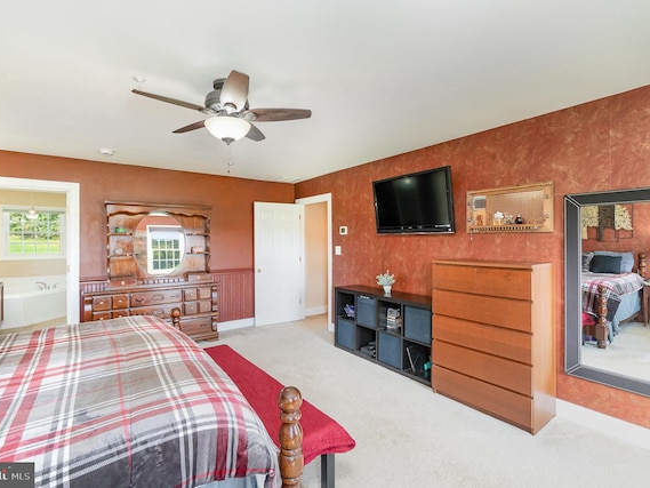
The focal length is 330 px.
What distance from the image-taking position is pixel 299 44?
1.79 metres

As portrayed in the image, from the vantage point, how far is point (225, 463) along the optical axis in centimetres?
120

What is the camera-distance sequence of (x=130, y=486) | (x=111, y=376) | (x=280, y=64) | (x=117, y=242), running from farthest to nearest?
(x=117, y=242) > (x=280, y=64) > (x=111, y=376) > (x=130, y=486)

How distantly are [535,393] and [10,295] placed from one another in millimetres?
7178

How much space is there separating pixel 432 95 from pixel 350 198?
2455 millimetres

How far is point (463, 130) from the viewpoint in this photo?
318 cm

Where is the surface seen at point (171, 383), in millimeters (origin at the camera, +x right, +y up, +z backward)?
(-691, -629, -1462)

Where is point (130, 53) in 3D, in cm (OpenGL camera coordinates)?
(-111, 109, -185)

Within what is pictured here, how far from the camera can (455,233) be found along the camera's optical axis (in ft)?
11.3

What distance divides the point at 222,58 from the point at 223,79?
8.5 inches

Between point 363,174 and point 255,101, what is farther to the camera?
point 363,174

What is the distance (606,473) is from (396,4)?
2.92 m

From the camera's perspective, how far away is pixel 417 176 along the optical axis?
141 inches

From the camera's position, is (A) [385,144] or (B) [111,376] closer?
(B) [111,376]

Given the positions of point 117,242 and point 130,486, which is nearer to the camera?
point 130,486

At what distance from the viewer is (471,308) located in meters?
2.81

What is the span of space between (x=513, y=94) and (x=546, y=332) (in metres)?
1.84

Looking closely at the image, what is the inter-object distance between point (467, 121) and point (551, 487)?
2.71 meters

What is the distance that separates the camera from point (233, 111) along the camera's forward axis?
1.99 m

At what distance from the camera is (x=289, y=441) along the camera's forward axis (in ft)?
4.46

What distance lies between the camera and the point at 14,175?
3.76 m

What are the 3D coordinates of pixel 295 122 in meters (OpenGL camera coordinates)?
(-0.27, 1.10, -2.95)

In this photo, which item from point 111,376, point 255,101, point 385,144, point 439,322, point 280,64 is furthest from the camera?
point 385,144
